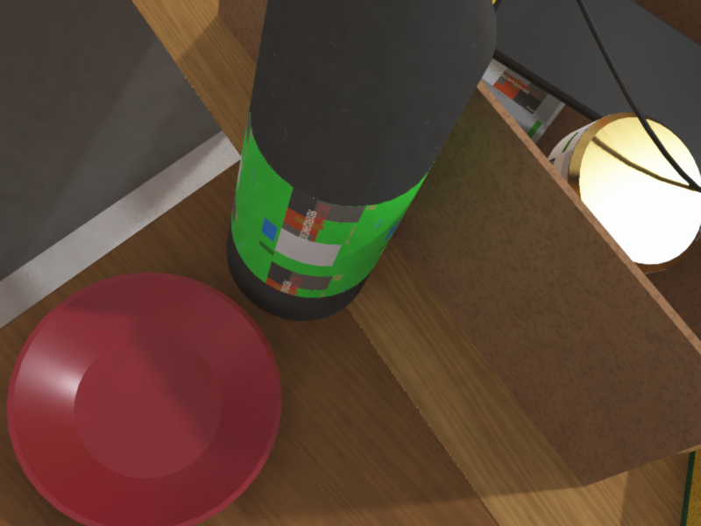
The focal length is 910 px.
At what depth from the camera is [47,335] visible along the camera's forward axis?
1.585 feet

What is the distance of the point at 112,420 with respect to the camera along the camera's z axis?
0.489 metres

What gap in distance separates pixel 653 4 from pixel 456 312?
0.899 ft

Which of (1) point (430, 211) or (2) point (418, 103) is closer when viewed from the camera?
(2) point (418, 103)

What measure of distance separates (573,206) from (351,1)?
15.2 centimetres

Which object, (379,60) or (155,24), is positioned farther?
(155,24)

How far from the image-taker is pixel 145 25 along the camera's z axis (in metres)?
0.991

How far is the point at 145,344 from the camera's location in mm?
508

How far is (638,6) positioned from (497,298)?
0.614ft

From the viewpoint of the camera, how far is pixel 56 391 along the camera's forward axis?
48.4cm

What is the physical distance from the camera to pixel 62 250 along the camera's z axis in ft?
4.119

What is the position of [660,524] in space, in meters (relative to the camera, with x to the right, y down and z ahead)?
(0.181, 0.153, 0.529)

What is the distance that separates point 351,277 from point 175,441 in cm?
13.1

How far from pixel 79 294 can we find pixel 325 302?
0.134 meters

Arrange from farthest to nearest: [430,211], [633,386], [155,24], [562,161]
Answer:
[155,24], [430,211], [562,161], [633,386]

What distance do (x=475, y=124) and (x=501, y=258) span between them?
3.11 inches

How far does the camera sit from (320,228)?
16.37 inches

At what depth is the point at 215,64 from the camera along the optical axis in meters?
0.590

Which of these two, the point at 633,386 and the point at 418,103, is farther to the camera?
the point at 633,386

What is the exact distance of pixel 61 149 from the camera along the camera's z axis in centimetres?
106.7

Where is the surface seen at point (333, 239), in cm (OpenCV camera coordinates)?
(-0.8, -1.1, 42.6)

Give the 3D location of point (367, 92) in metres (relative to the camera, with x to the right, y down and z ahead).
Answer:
(0.006, -0.060, 0.318)

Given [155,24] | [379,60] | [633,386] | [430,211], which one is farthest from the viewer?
[155,24]
